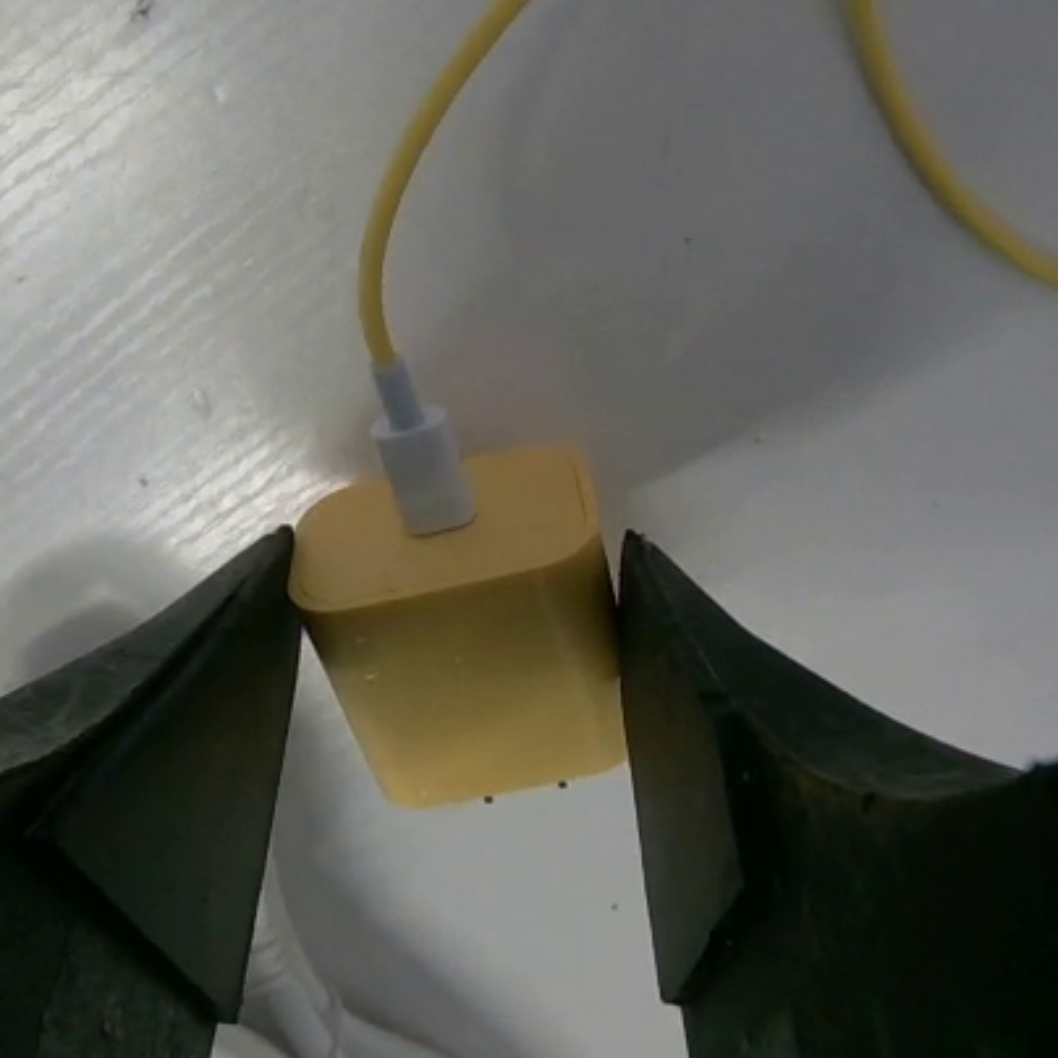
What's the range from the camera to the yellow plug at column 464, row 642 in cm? 13.6 centimeters
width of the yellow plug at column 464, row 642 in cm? 3.9 centimeters
